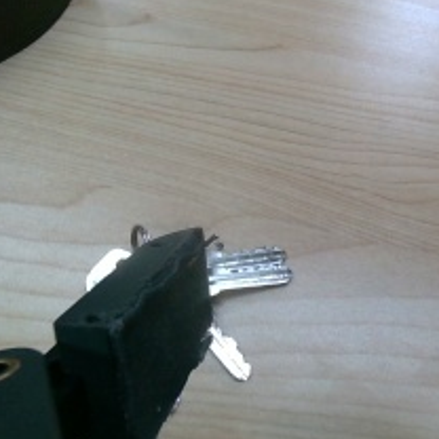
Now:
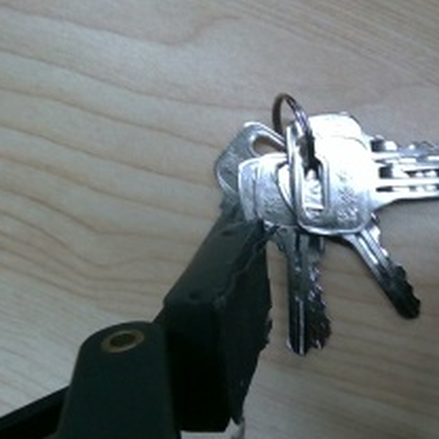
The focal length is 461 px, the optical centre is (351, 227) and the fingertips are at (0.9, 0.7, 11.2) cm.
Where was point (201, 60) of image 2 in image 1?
[81, 215]
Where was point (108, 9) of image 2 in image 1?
[13, 188]
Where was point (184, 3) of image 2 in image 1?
[71, 180]
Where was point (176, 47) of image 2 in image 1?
[63, 208]
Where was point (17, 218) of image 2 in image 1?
out of view
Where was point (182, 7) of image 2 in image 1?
[69, 183]
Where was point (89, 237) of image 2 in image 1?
out of view
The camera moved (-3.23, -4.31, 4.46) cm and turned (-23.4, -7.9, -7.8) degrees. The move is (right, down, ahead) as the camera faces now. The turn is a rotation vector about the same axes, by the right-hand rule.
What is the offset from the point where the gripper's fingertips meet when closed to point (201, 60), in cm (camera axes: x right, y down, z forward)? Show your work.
Same point in image 1: (81, 215)
Lens distortion: small
Without the rotation = (81, 215) rotated by (23.4, 7.9, 7.8) degrees = (153, -14)
Disparity in y = -14 − 60 = -74 px
Pixels from centre = -14 − 227 = -241 px
Depth = (focal length × move down − pixels from centre × move ahead) ÷ disparity = (461 × (-4.31) − (-241) × 4.46) ÷ (-74) = (-1986.91 − (-1074.86)) ÷ (-74) = -912.05 ÷ (-74) = 12.3 cm
Right of the camera = (x − centre x) × depth ÷ focal length = (201 − 351) × 12.3 ÷ 461 = -4.0 cm
Down from the camera = (y − centre y) × depth ÷ focal length = (60 − 227) × 12.3 ÷ 461 = -4.5 cm
From the fingertips = (right, down, depth) − fingertips = (-4.0, -4.5, 12.3) − (0.9, 0.7, 11.2) = (-4.9, -5.2, 1.1) cm
Is that point where the fingertips would close? no
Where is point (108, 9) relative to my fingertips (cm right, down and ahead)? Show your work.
Same point in image 1: (13, 188)
Lens distortion: small
Without the rotation = (13, 188) rotated by (23.4, 7.9, 7.8) degrees = (85, -53)
Disparity in y = -53 − 9 = -62 px
Pixels from centre = -53 − 227 = -280 px
Depth = (focal length × move down − pixels from centre × move ahead) ÷ disparity = (461 × (-4.31) − (-280) × 4.46) ÷ (-62) = (-1986.91 − (-1248.8)) ÷ (-62) = -738.11 ÷ (-62) = 11.9 cm
Right of the camera = (x − centre x) × depth ÷ focal length = (108 − 351) × 11.9 ÷ 461 = -6.3 cm
Down from the camera = (y − centre y) × depth ÷ focal length = (9 − 227) × 11.9 ÷ 461 = -5.6 cm
From the fingertips = (right, down, depth) − fingertips = (-6.3, -5.6, 11.9) − (0.9, 0.7, 11.2) = (-7.2, -6.3, 0.7) cm
Is that point where the fingertips would close? no
